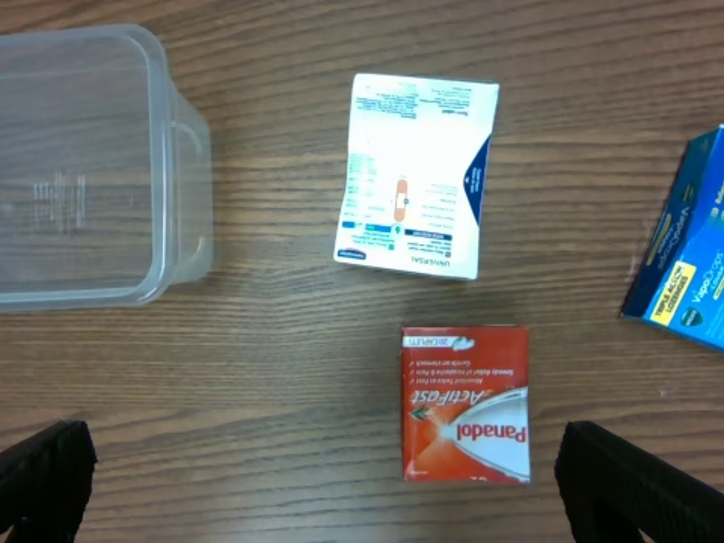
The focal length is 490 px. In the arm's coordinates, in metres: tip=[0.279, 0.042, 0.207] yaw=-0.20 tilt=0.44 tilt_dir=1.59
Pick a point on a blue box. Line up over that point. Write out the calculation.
Blue box: pixel (720, 284)
Going straight down, the gripper lands at: (354, 324)
Error right in the picture ≈ 0.195 m
Error up in the picture ≈ 0.029 m
Picture right, in the arm's axes = (cos(yaw), sin(yaw)) = (cos(-0.20), sin(-0.20)) = (0.980, -0.199)
Picture up, in the arm's axes = (-sin(yaw), cos(yaw)) = (0.199, 0.980)
Move = error right × picture right + error up × picture up = 0.195 × (0.980, -0.199) + 0.029 × (0.199, 0.980) = (0.197, -0.010) m
Target = tip + move = (0.279, 0.042) + (0.197, -0.010) = (0.476, 0.032) m
Length of the move = √(0.197² + (-0.010)²) = 0.197 m
Lined up already (within 0.02 m)? 0.197 ≥ 0.02, so no
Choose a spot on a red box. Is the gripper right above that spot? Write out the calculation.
Red box: pixel (465, 362)
Going straight down, the gripper lands at: (354, 324)
Error right in the picture ≈ 0.064 m
Error up in the picture ≈ -0.017 m
Picture right, in the arm's axes = (cos(yaw), sin(yaw)) = (cos(-0.20), sin(-0.20)) = (0.980, -0.199)
Picture up, in the arm's axes = (-sin(yaw), cos(yaw)) = (0.199, 0.980)
Move = error right × picture right + error up × picture up = 0.064 × (0.980, -0.199) + (-0.017) × (0.199, 0.980) = (0.059, -0.029) m
Target = tip + move = (0.279, 0.042) + (0.059, -0.029) = (0.338, 0.013) m
Length of the move = √(0.059² + (-0.029)²) = 0.066 m
Lined up (within 0.02 m)? 0.066 ≥ 0.02, so no
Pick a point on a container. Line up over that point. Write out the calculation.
Container: pixel (26, 138)
Going straight down, the gripper lands at: (354, 324)
Error right in the picture ≈ -0.232 m
Error up in the picture ≈ 0.126 m
Picture right, in the arm's axes = (cos(yaw), sin(yaw)) = (cos(-0.20), sin(-0.20)) = (0.980, -0.199)
Picture up, in the arm's axes = (-sin(yaw), cos(yaw)) = (0.199, 0.980)
Move = error right × picture right + error up × picture up = -0.232 × (0.980, -0.199) + 0.126 × (0.199, 0.980) = (-0.202, 0.170) m
Target = tip + move = (0.279, 0.042) + (-0.202, 0.170) = (0.077, 0.212) m
Length of the move = √((-0.202)² + 0.170²) = 0.264 m
Lined up already (within 0.02 m)? 0.264 ≥ 0.02, so no
